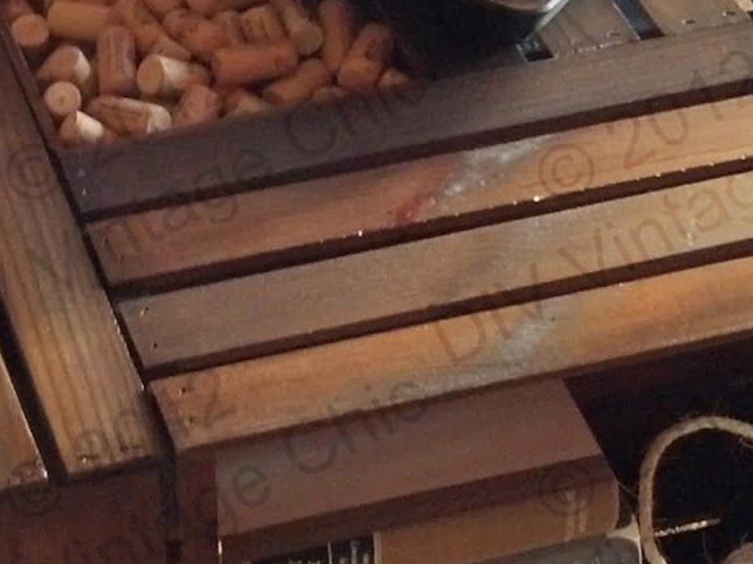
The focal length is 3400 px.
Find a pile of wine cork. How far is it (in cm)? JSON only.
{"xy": [181, 37], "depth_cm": 191.7}
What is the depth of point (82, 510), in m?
1.67
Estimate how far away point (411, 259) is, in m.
1.74
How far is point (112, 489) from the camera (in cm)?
166.2
